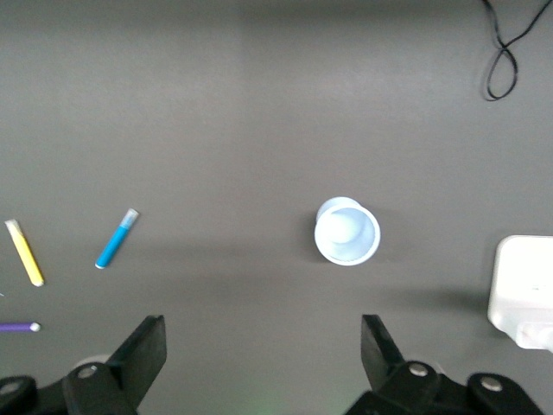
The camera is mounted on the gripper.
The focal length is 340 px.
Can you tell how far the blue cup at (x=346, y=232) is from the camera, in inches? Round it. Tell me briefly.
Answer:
The estimated depth of the blue cup at (x=346, y=232) from the camera is 22 in.
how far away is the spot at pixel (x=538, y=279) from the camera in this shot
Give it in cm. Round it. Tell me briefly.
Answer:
The distance from the camera to the spot at pixel (x=538, y=279) is 54 cm.
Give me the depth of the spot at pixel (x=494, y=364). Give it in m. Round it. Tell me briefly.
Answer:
In this image, the depth of the spot at pixel (x=494, y=364) is roughly 0.59 m.
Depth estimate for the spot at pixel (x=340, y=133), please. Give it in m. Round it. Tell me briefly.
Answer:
The z-distance from the camera to the spot at pixel (x=340, y=133) is 0.54 m.
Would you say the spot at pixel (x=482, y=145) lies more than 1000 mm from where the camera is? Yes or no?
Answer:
No.
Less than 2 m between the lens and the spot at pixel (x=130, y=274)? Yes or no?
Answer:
Yes.
